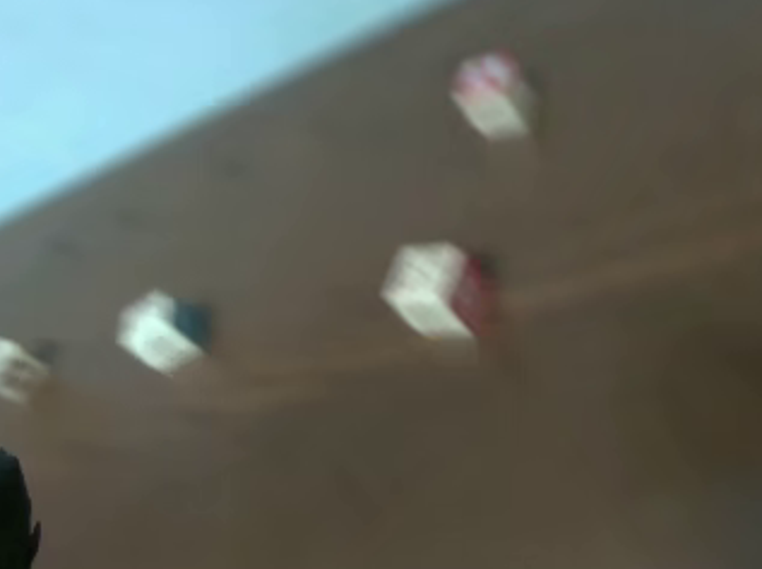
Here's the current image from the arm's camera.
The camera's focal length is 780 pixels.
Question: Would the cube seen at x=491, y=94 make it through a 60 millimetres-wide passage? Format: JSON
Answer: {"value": true}

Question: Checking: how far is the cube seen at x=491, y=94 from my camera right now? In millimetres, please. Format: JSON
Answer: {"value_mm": 438}

